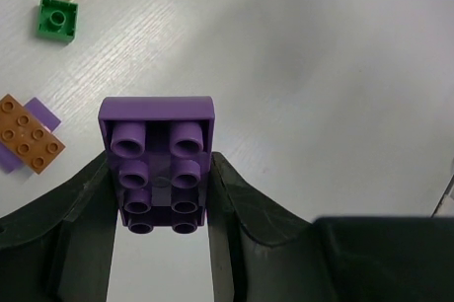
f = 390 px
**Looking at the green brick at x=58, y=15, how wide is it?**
0.032 meters

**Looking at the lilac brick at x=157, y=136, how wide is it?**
0.030 meters

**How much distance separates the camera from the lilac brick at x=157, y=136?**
0.112 meters

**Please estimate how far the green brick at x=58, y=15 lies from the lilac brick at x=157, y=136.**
0.263 meters

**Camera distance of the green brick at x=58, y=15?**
0.337 meters

